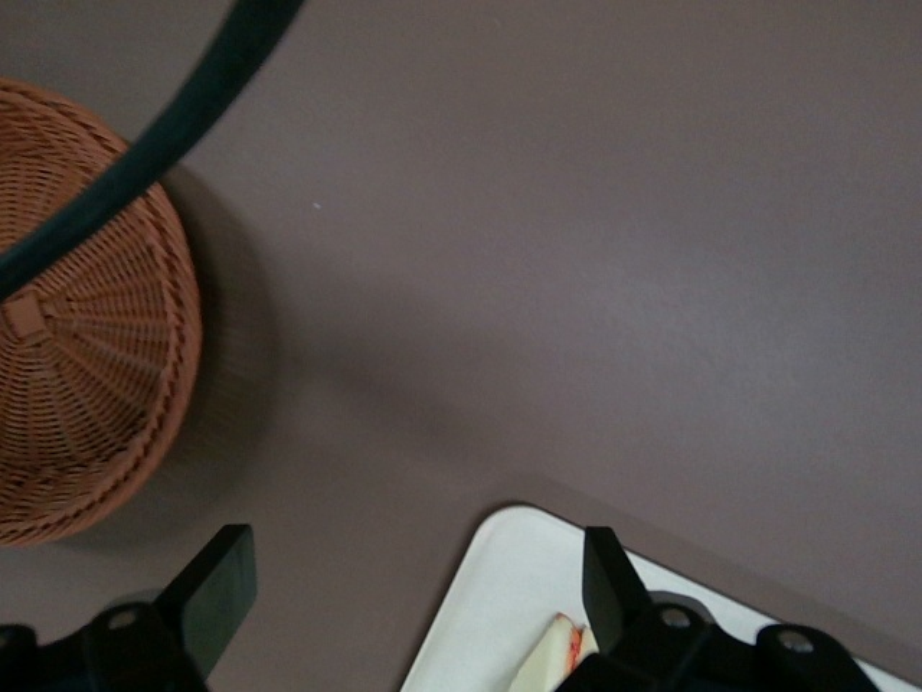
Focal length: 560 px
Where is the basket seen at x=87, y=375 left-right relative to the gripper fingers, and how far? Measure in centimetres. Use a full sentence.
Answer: Seen from the wrist camera, the basket seen at x=87, y=375 is offset from the fingertips by 24.7 centimetres to the left.
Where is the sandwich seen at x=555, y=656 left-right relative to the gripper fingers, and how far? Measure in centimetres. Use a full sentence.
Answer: Seen from the wrist camera, the sandwich seen at x=555, y=656 is offset from the fingertips by 7.5 centimetres to the right.
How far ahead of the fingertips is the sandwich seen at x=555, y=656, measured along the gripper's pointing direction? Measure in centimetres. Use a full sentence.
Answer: Only counting the approach direction, the sandwich seen at x=555, y=656 is forward of the fingertip plane by 18.5 centimetres.
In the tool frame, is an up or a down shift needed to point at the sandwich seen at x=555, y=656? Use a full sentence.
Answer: For pointing at the sandwich seen at x=555, y=656, the required vertical shift in gripper coordinates is down.
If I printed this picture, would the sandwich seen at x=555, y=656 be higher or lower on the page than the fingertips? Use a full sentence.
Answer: In the picture, the sandwich seen at x=555, y=656 appears lower than the fingertips.
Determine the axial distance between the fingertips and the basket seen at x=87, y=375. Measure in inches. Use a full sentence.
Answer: Projected onto the approach axis, the distance from the fingertips to the basket seen at x=87, y=375 comes to 8.8 inches.
